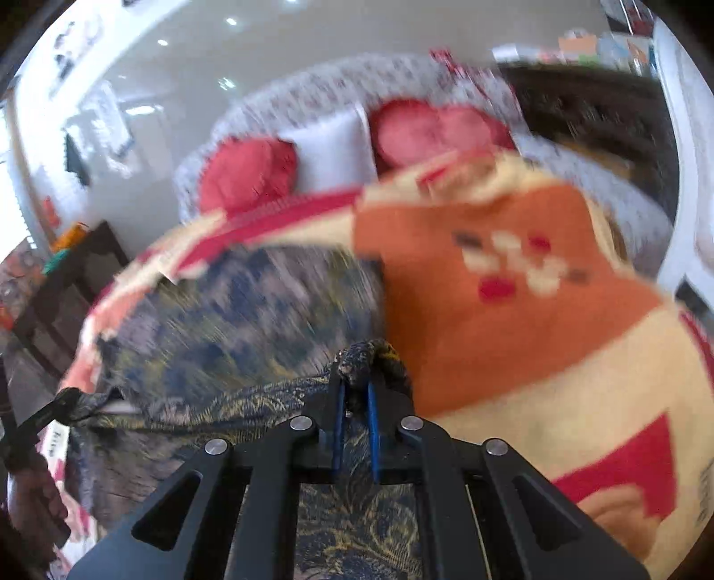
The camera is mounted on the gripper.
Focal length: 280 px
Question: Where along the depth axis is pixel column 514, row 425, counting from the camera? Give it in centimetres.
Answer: 15.0 centimetres

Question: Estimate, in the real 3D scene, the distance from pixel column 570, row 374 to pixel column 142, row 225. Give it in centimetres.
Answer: 197.1 centimetres

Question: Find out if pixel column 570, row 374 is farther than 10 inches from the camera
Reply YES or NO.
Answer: NO

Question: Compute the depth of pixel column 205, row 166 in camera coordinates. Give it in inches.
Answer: 33.1 inches

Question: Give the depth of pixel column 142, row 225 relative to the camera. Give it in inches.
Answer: 51.0 inches

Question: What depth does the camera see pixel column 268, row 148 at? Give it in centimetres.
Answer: 65.1 centimetres

